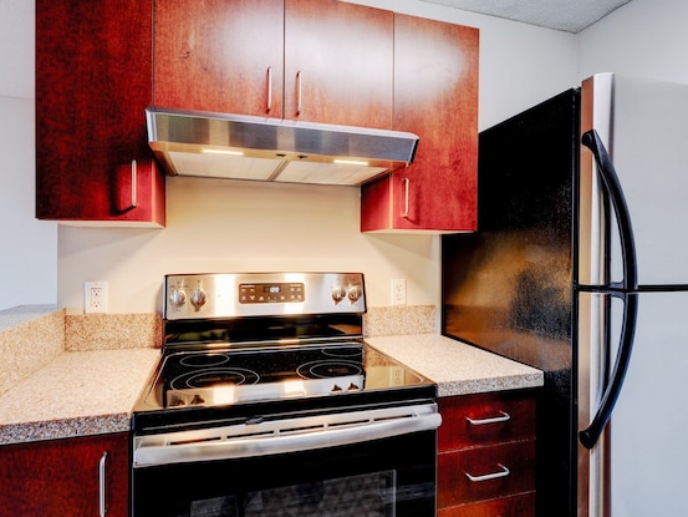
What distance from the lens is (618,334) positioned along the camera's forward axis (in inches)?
48.1

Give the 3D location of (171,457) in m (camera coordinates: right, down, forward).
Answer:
(-0.40, 0.46, 0.97)

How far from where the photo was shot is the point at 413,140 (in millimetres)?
1341

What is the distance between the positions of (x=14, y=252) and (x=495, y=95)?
382 cm

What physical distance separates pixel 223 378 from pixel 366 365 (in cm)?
48

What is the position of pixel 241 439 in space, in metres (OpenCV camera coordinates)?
(-0.25, 0.45, 1.03)

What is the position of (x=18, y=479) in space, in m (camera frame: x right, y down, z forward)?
(-0.73, 0.49, 0.92)

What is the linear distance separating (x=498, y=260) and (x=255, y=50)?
1.14 meters

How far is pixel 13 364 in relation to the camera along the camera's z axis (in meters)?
1.14

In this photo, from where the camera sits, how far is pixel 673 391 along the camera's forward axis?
130cm

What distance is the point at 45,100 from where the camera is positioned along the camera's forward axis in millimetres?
1209

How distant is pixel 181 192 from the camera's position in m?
1.65

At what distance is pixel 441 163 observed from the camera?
5.17 ft

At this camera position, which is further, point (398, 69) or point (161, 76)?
point (398, 69)

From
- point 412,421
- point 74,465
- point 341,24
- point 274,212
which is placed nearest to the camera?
point 74,465

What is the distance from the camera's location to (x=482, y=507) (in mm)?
1318

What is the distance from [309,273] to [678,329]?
1243mm

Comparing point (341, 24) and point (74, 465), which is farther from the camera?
point (341, 24)

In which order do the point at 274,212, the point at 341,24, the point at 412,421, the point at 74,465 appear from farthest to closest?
the point at 274,212, the point at 341,24, the point at 412,421, the point at 74,465

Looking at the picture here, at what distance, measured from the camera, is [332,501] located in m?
1.13

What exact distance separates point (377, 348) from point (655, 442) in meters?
0.91

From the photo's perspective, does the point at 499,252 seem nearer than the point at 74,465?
No

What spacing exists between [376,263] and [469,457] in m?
0.87
